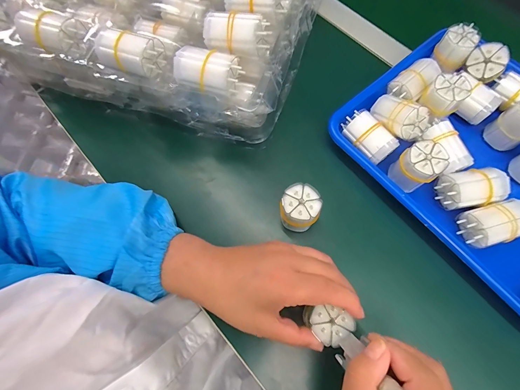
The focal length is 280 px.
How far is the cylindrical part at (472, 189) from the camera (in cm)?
30.5
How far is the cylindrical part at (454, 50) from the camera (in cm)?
34.4
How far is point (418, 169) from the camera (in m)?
0.288
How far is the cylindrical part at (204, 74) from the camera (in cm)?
27.1
